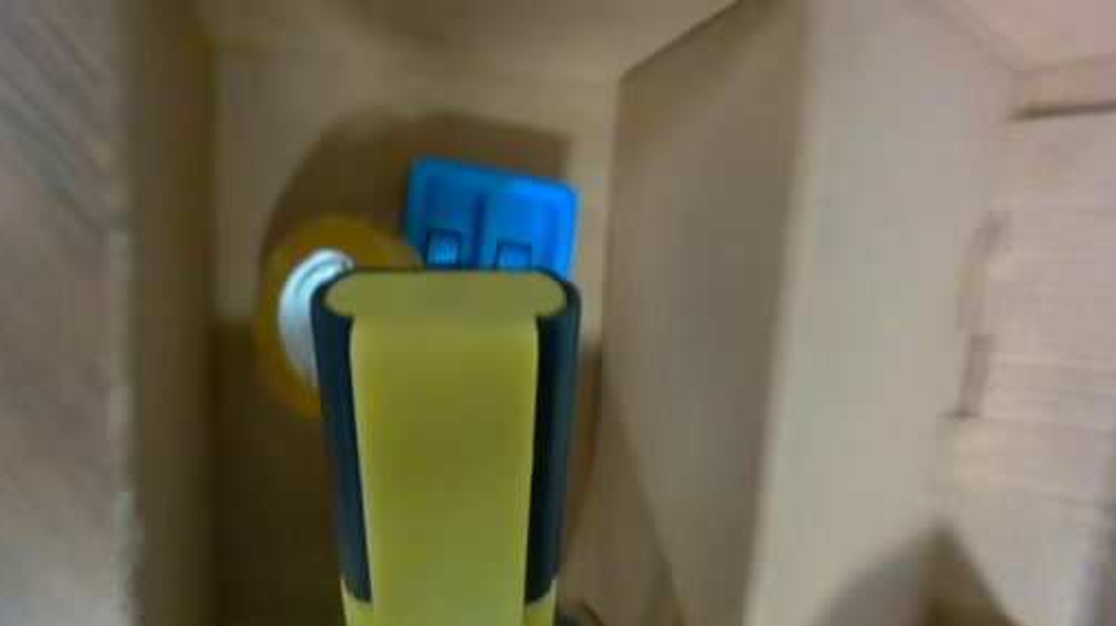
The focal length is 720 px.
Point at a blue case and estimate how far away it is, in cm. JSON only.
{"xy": [488, 218], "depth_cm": 22.0}
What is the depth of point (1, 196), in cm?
21.3
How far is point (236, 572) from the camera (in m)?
0.24
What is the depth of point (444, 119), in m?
0.23
